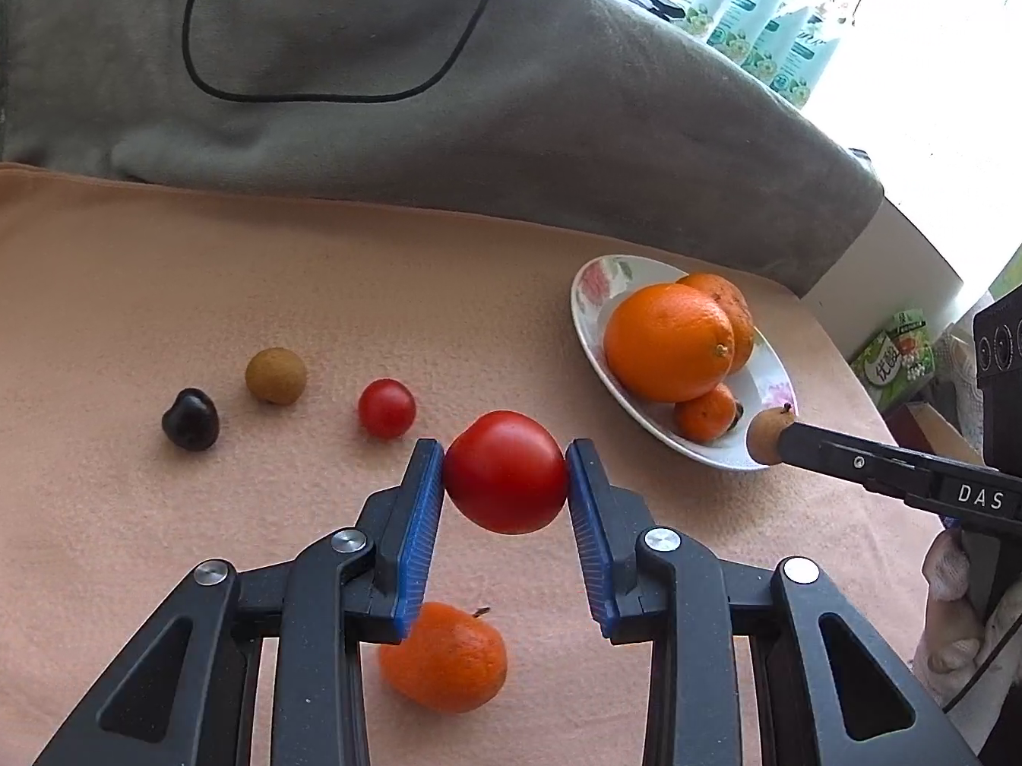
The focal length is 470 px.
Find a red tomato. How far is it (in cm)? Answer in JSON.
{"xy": [506, 472], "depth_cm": 10.6}
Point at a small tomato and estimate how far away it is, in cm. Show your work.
Location: (387, 408)
Edge pixels: (366, 432), (406, 386)
Apparent size = sqrt((406 - 366)**2 + (432 - 386)**2) = 61 px
True size ~ 2.6 cm
Distance = focal length * true size / apparent size = 470 * 2.6 / 61 = 20.0 cm
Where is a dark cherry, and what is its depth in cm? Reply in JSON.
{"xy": [189, 420], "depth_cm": 15.0}
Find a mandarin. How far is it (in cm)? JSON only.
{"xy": [448, 656], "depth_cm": 11.0}
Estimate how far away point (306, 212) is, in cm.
27.6
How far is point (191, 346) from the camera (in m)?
0.187
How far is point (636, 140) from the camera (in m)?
0.299
